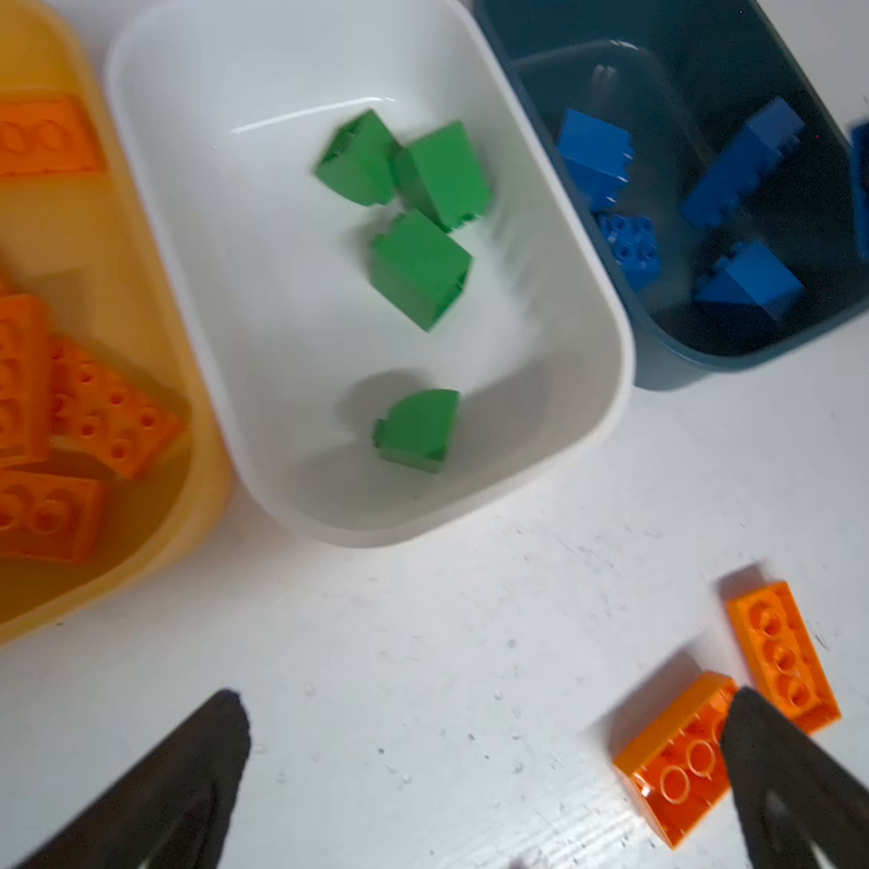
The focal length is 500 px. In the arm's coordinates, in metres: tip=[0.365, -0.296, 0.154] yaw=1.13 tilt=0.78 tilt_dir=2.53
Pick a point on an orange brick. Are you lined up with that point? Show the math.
Orange brick: at (17, 514)
Spot straight below the gripper: (423, 642)
Offset right in the picture ≈ -0.166 m
Offset up in the picture ≈ 0.049 m
Picture right, in the arm's axes = (cos(yaw), sin(yaw)) = (cos(1.13), sin(1.13)) = (0.427, 0.904)
Picture up, in the arm's axes = (-sin(yaw), cos(yaw)) = (-0.904, 0.427)
Move = offset right × picture right + offset up × picture up = -0.166 × (0.427, 0.904) + 0.049 × (-0.904, 0.427) = (-0.115, -0.129) m
Goal = tip + move = (0.365, -0.296) + (-0.115, -0.129) = (0.250, -0.425) m
Length of the move = √((-0.115)² + (-0.129)²) = 0.173 m
Lined up (within 0.02 m)? 0.173 ≥ 0.02, so no
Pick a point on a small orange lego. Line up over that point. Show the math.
Small orange lego: at (765, 615)
Spot straight below the gripper: (423, 642)
Offset right in the picture ≈ 0.169 m
Offset up in the picture ≈ 0.010 m
Picture right, in the arm's axes = (cos(yaw), sin(yaw)) = (cos(1.13), sin(1.13)) = (0.427, 0.904)
Picture up, in the arm's axes = (-sin(yaw), cos(yaw)) = (-0.904, 0.427)
Move = offset right × picture right + offset up × picture up = 0.169 × (0.427, 0.904) + 0.010 × (-0.904, 0.427) = (0.063, 0.157) m
Goal = tip + move = (0.365, -0.296) + (0.063, 0.157) = (0.428, -0.139) m
Length of the move = √(0.063² + 0.157²) = 0.169 m
Already lined up (within 0.02 m)? 0.169 ≥ 0.02, so no
